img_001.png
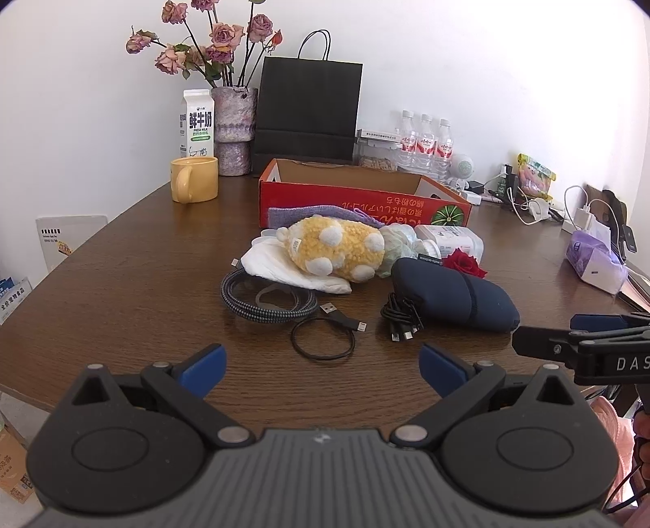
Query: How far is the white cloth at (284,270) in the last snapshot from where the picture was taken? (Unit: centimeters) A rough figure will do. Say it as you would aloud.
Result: Twenty-seven centimetres
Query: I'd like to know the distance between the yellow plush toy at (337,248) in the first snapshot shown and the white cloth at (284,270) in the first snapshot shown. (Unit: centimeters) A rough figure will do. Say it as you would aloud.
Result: Five centimetres
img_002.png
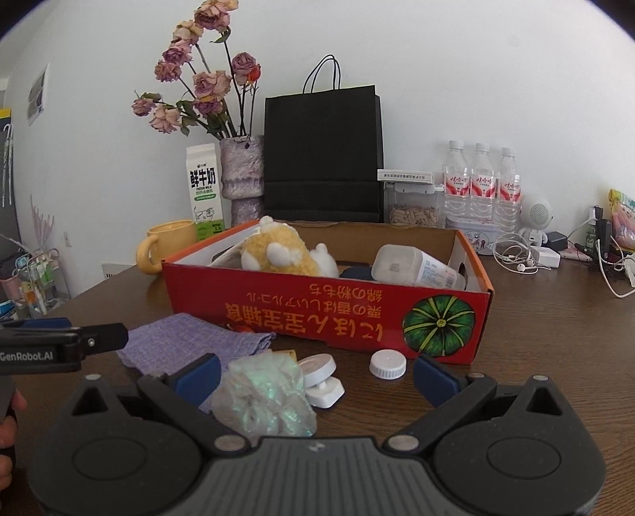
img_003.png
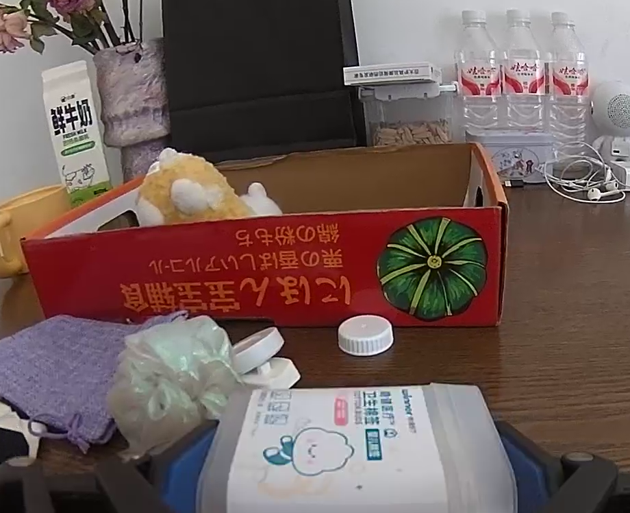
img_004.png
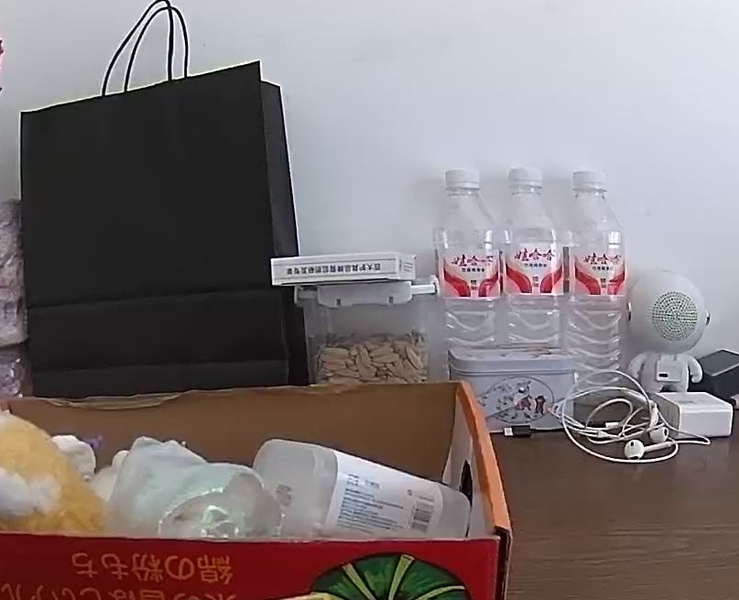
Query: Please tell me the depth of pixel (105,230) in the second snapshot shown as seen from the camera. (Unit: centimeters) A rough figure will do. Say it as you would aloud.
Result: One hundred two centimetres
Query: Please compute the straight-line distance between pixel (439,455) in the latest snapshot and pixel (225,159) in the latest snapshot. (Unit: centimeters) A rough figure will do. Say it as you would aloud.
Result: Thirty-one centimetres
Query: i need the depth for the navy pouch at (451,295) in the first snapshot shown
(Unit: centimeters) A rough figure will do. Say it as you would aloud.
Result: Twenty-five centimetres
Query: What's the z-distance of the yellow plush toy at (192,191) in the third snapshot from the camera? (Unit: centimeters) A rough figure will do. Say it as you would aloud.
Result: Twenty-nine centimetres
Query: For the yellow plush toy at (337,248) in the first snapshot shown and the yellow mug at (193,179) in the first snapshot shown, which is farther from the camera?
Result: The yellow mug
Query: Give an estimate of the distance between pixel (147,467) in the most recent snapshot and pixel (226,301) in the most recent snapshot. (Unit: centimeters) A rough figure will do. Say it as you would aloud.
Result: Thirty-six centimetres
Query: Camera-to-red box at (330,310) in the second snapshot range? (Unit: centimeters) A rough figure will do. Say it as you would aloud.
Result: Twenty-four centimetres
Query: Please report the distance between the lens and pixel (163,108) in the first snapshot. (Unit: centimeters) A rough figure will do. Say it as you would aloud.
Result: Seventy-two centimetres
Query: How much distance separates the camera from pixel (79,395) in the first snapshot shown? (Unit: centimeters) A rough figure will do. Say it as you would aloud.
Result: Six centimetres
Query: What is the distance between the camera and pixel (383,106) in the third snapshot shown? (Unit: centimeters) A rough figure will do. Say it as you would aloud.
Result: Sixty-two centimetres
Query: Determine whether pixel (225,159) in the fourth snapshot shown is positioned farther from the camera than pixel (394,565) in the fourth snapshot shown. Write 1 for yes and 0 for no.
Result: 1
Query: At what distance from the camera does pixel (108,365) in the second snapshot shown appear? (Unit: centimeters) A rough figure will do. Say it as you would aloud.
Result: Twenty-three centimetres
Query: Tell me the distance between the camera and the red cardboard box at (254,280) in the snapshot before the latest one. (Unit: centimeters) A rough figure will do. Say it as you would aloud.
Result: Twenty-nine centimetres
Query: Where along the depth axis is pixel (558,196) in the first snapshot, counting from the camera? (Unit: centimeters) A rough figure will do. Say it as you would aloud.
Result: Ninety-three centimetres
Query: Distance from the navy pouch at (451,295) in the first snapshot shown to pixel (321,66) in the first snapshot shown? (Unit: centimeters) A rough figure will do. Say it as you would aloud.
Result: Sixty-seven centimetres
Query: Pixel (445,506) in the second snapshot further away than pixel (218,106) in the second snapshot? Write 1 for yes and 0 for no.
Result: 0
